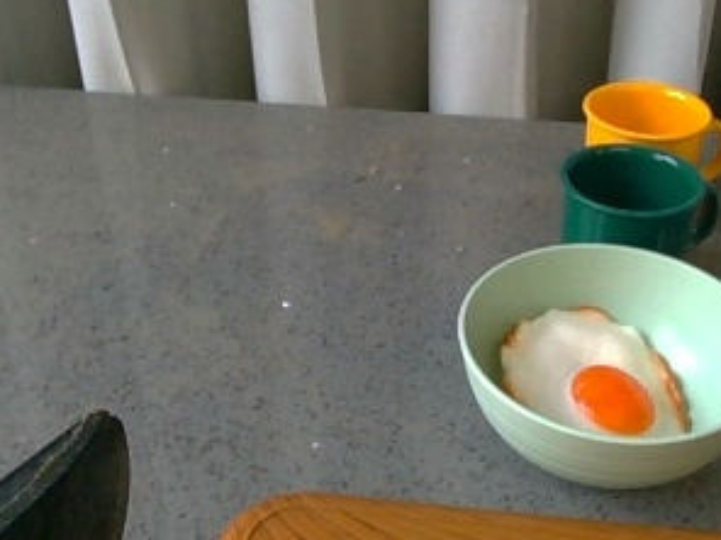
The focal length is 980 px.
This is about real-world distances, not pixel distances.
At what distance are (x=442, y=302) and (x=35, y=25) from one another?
427 mm

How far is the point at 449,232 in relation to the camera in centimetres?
56.6

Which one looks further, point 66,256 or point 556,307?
point 66,256

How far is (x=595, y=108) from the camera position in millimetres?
586

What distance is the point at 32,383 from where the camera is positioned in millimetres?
467

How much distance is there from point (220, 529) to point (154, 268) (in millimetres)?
198

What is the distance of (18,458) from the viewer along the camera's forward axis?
42.6 cm

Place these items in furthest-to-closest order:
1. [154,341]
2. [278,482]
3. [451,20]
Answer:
[451,20] > [154,341] > [278,482]

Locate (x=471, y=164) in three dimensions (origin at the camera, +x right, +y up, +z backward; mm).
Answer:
(74, 70, -639)

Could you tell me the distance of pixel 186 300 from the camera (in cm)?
51.8

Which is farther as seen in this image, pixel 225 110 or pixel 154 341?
pixel 225 110

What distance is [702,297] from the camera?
0.430 m

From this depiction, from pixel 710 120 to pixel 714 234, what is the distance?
0.067 meters

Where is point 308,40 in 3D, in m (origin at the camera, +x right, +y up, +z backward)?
(-0.036, 0.159, -0.673)

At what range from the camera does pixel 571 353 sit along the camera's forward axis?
1.402ft

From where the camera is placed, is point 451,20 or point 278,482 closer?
point 278,482

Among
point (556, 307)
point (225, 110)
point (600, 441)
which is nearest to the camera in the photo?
point (600, 441)

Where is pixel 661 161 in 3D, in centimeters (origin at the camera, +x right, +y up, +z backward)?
(15.7, 5.6, -49.7)

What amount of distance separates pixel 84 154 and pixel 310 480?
0.346m

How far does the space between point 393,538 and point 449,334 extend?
0.463 ft

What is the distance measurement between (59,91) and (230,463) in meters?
0.437

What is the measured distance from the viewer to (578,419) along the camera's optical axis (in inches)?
15.70

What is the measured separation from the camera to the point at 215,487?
15.93 inches
